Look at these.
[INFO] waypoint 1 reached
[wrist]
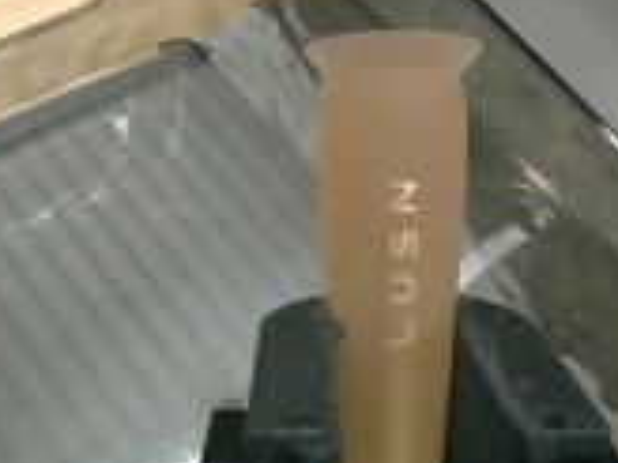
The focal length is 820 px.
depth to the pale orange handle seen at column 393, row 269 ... 0.082 m.
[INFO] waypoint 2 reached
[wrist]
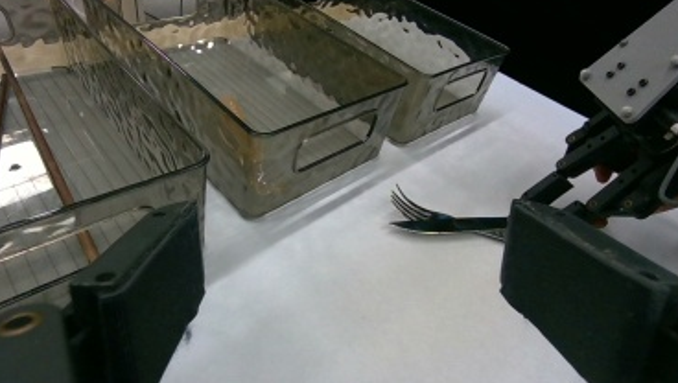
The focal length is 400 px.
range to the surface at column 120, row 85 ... 0.267 m.
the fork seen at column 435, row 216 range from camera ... 0.325 m.
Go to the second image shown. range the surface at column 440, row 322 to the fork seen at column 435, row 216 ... 0.095 m.
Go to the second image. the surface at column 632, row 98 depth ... 0.258 m.
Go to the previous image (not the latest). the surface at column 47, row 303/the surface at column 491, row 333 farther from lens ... The surface at column 47, row 303.
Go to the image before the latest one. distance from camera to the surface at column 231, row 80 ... 0.302 m.
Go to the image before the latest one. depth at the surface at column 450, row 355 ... 0.087 m.
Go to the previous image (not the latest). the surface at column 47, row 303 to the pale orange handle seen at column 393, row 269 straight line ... 0.184 m.
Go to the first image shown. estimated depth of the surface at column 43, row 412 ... 0.225 m.
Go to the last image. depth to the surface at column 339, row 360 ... 0.223 m.
